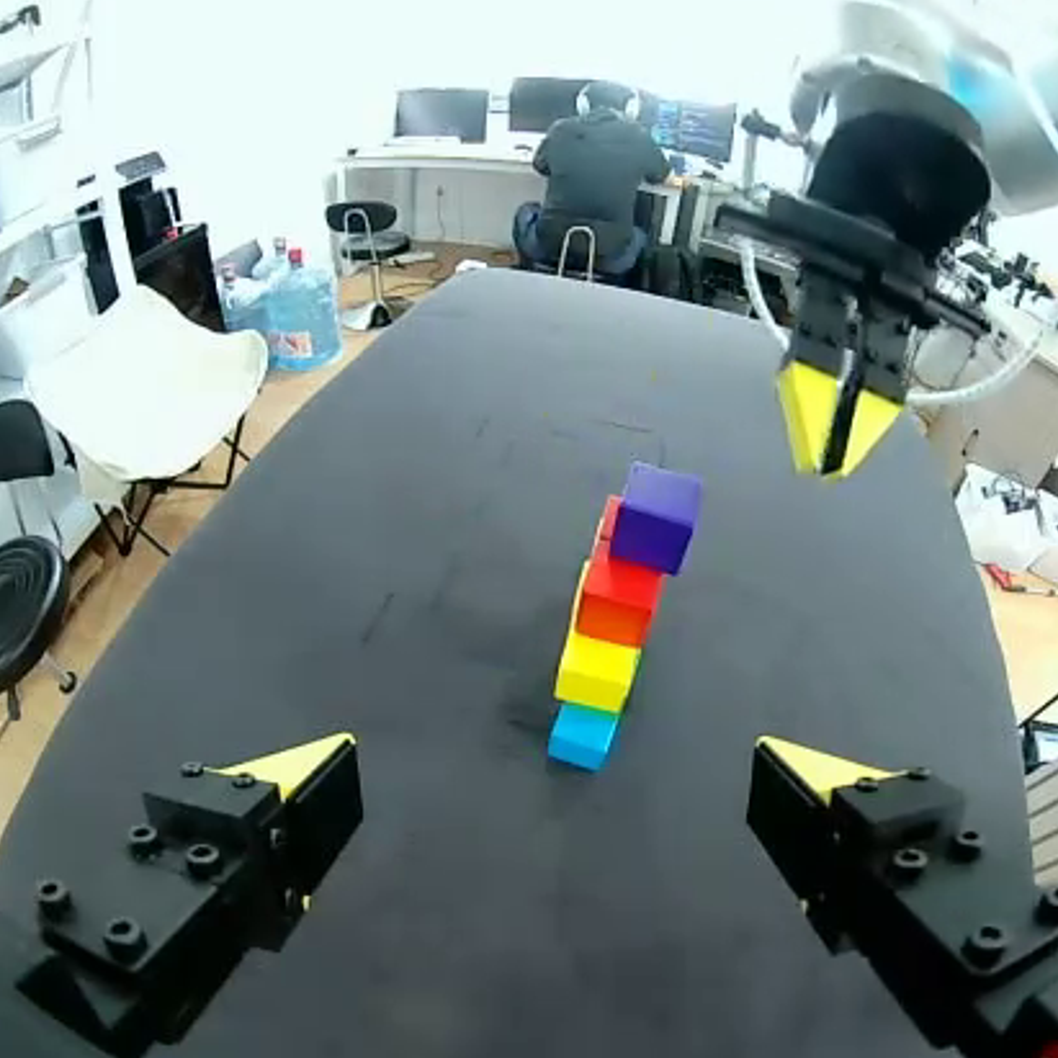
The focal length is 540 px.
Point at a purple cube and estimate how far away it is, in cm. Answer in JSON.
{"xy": [657, 521], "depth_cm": 20.4}
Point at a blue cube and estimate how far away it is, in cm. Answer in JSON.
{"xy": [583, 734], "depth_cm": 26.4}
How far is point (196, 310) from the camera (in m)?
1.390
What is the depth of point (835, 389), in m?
0.181
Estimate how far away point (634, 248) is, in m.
1.813
